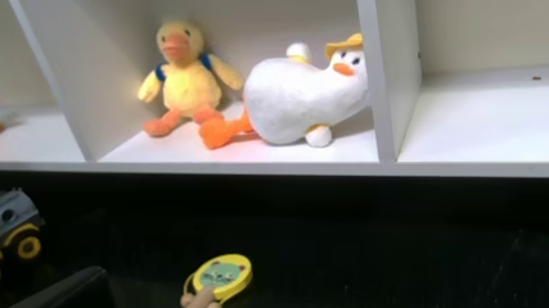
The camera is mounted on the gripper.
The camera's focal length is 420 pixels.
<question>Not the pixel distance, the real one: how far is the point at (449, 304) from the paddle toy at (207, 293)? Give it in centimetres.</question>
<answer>18.4 centimetres.</answer>
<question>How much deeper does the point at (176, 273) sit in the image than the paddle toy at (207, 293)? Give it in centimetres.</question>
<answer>5.6 centimetres.</answer>
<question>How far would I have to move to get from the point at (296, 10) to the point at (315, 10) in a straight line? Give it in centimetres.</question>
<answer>2.2 centimetres.</answer>
